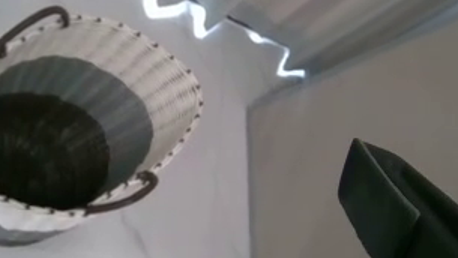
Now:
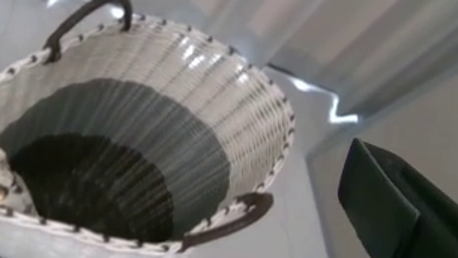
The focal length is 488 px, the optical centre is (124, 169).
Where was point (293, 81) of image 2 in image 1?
[249, 33]
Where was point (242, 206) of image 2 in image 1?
[139, 181]
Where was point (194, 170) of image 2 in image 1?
[127, 129]
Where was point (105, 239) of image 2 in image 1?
[27, 207]
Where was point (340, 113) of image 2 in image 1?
[287, 67]
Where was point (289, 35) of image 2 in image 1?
out of view
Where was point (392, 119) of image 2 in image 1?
[320, 87]
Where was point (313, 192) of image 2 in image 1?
[246, 142]
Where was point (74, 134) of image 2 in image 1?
[28, 92]
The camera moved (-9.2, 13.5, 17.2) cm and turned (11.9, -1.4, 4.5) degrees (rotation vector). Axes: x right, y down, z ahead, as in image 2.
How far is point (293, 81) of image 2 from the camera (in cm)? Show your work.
In image 1: (249, 33)
Lens distortion: small
Corrected for the turn = (249, 33) rotated by (-11.9, 1.4, -4.5) degrees = (250, 128)
Disparity in y = 128 - 81 = 47 px
Pixels from centre = 128 - 169 = -41 px
Depth = (focal length · move down - pixels from centre · move ahead) / disparity = (488 · 13.5 - (-41) · 17.2) / 47 = (6588 - (-705.2)) / 47 = 7293.2 / 47 = 155.2 cm
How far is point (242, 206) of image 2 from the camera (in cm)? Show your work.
In image 1: (139, 181)
Lens distortion: small
Corrected for the turn = (139, 181) rotated by (-11.9, 1.4, -4.5) degrees = (157, 283)
Disparity in x = 157 - 242 = -85 px
Pixels from centre = 157 - 124 = 33 px
Depth = (focal length · move right - pixels from centre · move ahead) / disparity = (488 · (-9.2) - 33 · 17.2) / (-85) = (-4489.6 - 567.6) / (-85) = -5057.2 / (-85) = 59.5 cm
